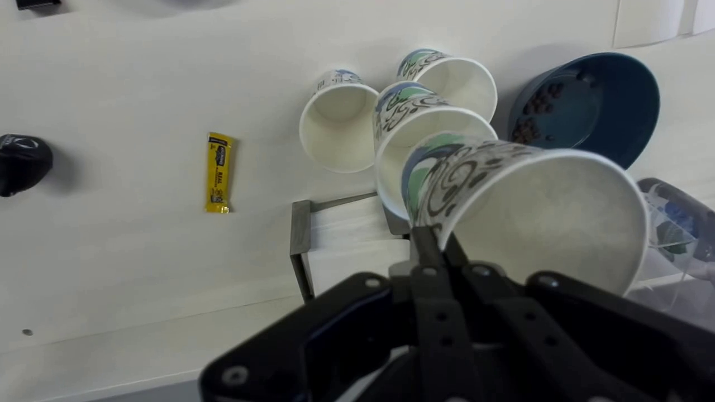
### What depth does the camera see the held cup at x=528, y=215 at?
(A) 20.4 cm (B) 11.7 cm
(A) 20.4 cm

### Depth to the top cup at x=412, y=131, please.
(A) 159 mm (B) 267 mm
(B) 267 mm

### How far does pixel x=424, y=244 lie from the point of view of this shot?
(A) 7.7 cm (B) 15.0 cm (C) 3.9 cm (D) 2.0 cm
(B) 15.0 cm

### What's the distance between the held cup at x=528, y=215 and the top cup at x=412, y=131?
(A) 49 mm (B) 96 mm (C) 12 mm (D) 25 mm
(B) 96 mm

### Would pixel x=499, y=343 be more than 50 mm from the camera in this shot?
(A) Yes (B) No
(A) Yes

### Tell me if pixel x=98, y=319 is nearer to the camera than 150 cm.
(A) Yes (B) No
(A) Yes

